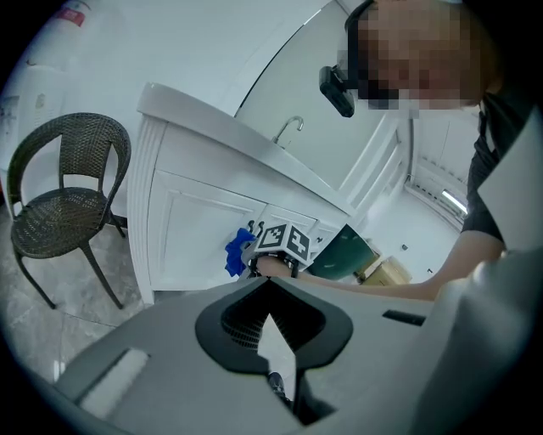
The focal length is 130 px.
The depth at point x=377, y=205 is 2.64 metres.
As far as I can tell, point x=325, y=168 is 1.32 metres from the camera.
Of point x=325, y=134 and point x=337, y=177, the one sitting further away is point x=337, y=177.
The distance from point x=337, y=177 to point x=354, y=166 is 0.36 metres.
The straight-line distance between point x=382, y=186 and point x=325, y=134 is 1.93 metres.
The depth at point x=382, y=186 is 2.02 metres.
Point x=354, y=166 lies at roughly 1.52 metres from the camera.
Point x=376, y=166 appears at a camera distance of 1.60 metres.
